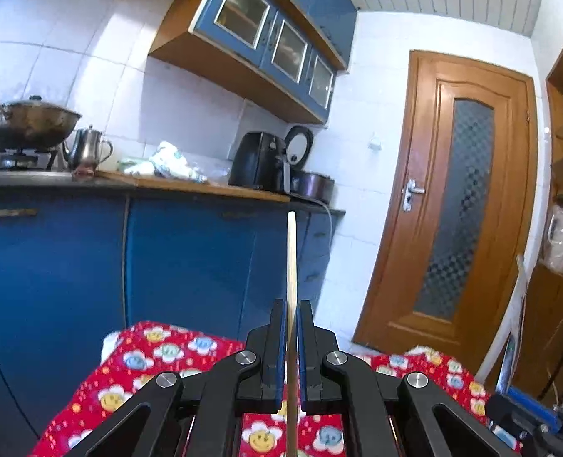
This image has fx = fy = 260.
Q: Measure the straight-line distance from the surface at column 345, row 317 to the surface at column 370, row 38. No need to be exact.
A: 1.9 m
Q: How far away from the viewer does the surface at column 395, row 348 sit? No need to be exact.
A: 1.3 m
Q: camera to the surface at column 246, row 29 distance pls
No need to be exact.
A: 0.8 m
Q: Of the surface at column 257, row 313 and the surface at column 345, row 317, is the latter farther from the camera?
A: Yep
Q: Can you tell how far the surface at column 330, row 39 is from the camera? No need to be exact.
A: 1.2 m
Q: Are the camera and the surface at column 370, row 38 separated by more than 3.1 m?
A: Nope
